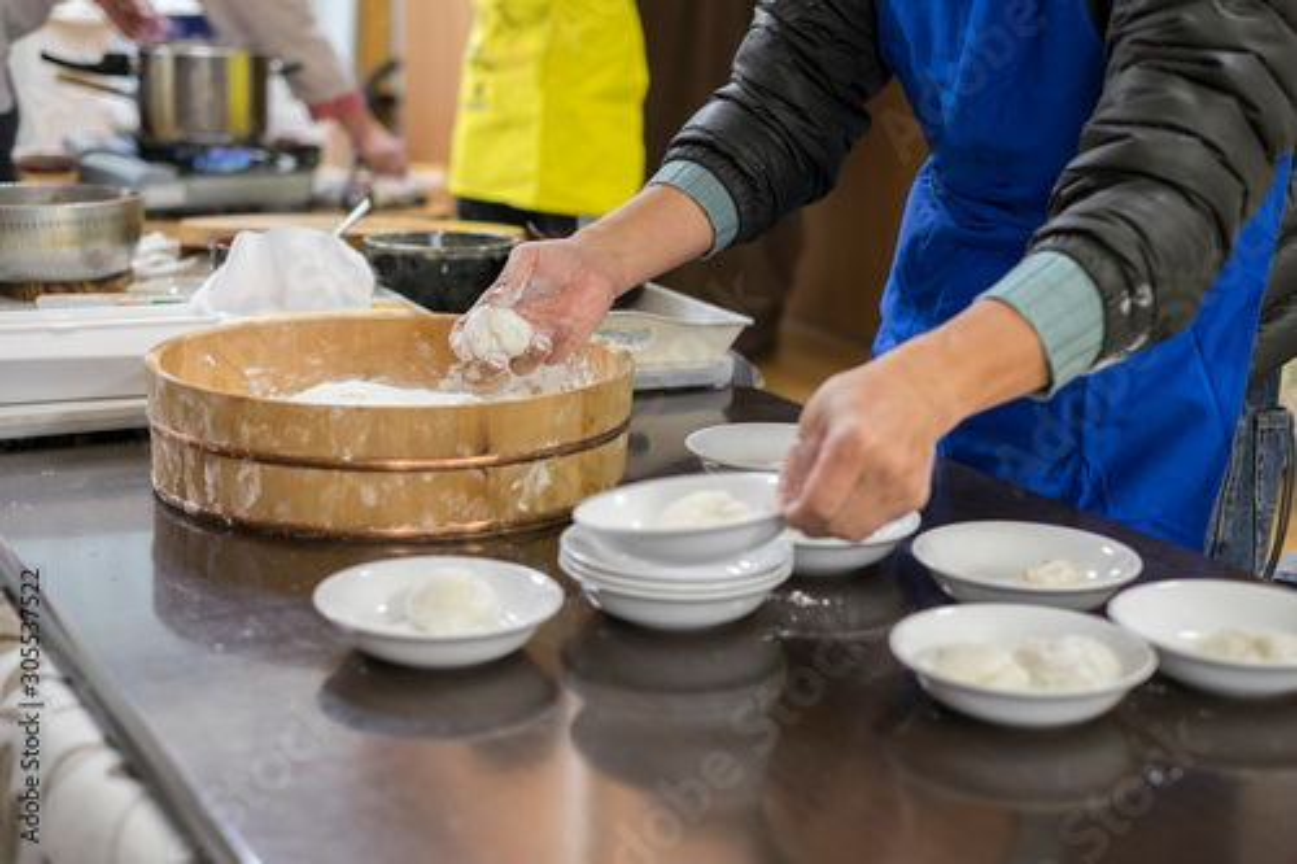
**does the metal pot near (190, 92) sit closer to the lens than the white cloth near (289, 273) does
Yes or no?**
no

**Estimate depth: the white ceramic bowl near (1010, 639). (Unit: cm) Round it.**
145 cm

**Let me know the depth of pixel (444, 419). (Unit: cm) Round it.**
161 cm

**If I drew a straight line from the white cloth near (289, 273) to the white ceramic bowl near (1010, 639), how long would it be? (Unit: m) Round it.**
0.89 m

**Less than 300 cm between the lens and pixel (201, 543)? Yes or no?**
yes

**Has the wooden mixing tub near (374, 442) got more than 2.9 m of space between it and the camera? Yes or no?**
no

